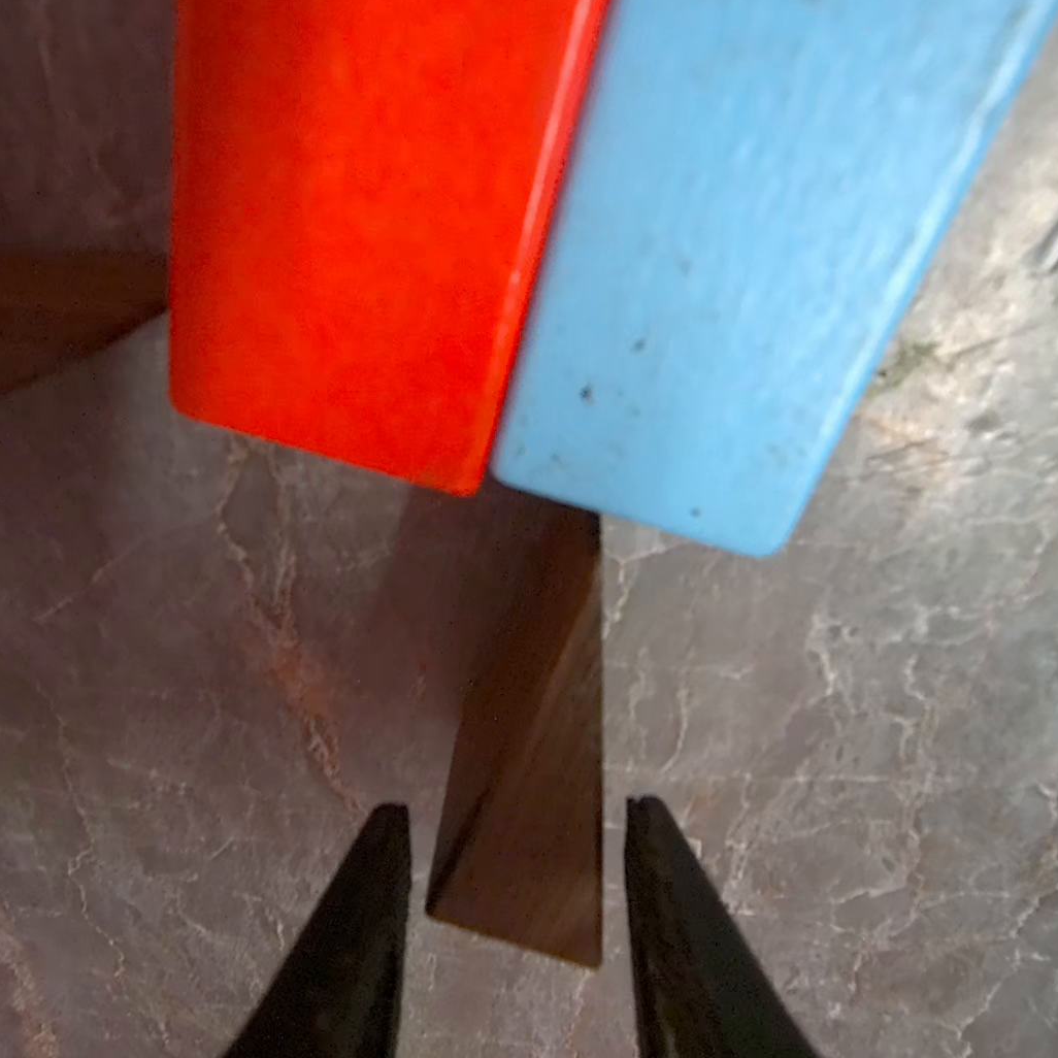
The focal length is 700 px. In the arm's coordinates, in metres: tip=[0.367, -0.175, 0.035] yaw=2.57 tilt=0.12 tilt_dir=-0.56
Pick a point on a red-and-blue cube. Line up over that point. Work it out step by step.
Red-and-blue cube: at (393, 151)
Spot straight below the gripper: (535, 703)
Offset right in the picture ≈ -0.008 m
Offset up in the picture ≈ 0.083 m
Picture right, in the arm's axes = (cos(yaw), sin(yaw)) = (cos(2.57), sin(2.57)) = (-0.841, 0.541)
Picture up, in the arm's axes = (-sin(yaw), cos(yaw)) = (-0.541, -0.841)
Move = offset right × picture right + offset up × picture up = -0.008 × (-0.841, 0.541) + 0.083 × (-0.541, -0.841) = (-0.038, -0.074) m
Target = tip + move = (0.367, -0.175) + (-0.038, -0.074) = (0.329, -0.249) m
Distance to move = √((-0.038)² + (-0.074)²) = 0.083 m
Lined up already (within 0.02 m)? 0.083 ≥ 0.02, so no
